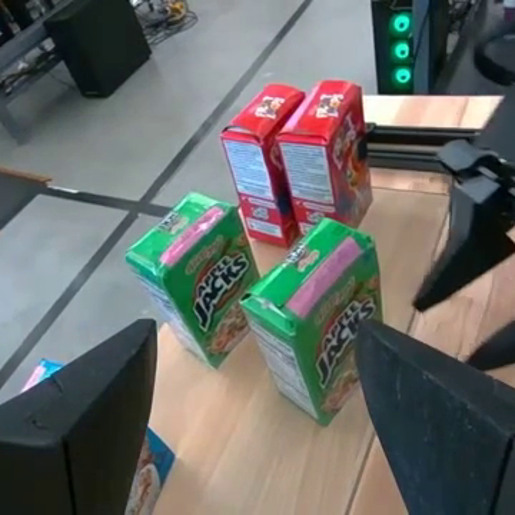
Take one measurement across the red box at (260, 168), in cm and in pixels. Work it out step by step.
Real size ≈ 13.5 cm
Opposite edges: (258, 240), (264, 90)
Apparent size = √((264 - 258)² + (240 - 90)²) = 150 px
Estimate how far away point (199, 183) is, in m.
2.332
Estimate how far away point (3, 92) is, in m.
3.352
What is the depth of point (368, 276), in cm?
27.4
